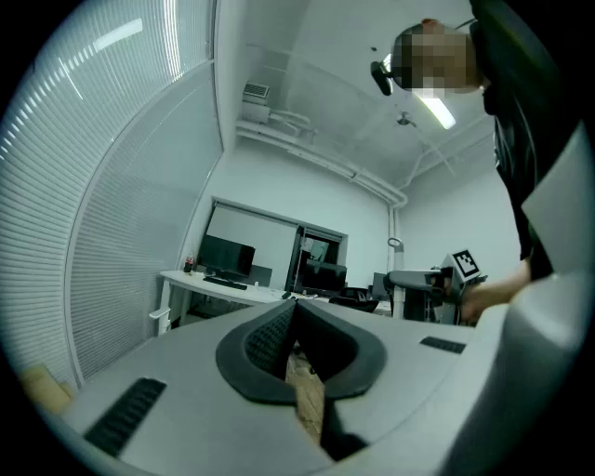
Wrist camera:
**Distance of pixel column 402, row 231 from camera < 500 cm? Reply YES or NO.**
YES

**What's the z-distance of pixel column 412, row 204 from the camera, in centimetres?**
238.5 cm

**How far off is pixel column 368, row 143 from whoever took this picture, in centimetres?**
214.3 cm

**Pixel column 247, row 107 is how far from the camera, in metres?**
1.507 m

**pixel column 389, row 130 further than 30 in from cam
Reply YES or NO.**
YES

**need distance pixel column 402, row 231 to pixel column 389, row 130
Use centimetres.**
199.3 cm

